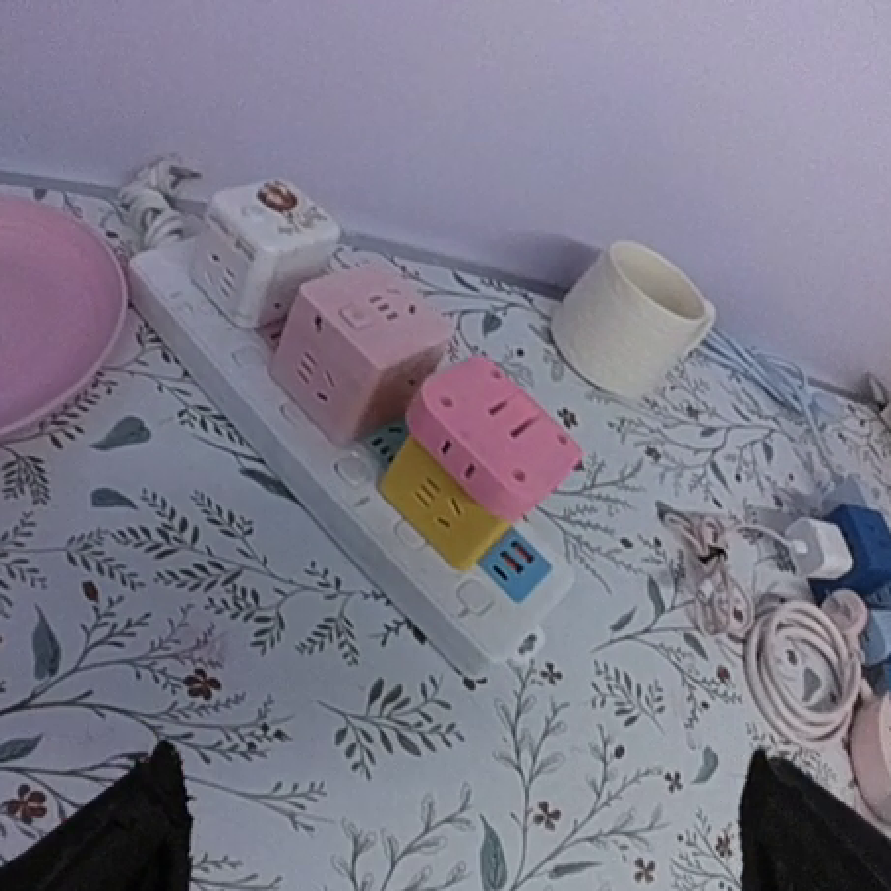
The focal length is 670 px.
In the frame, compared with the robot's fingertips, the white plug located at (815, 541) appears higher.
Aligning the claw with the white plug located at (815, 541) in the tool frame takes 0.253 meters right and 0.151 meters down.
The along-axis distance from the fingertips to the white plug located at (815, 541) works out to 0.307 meters.
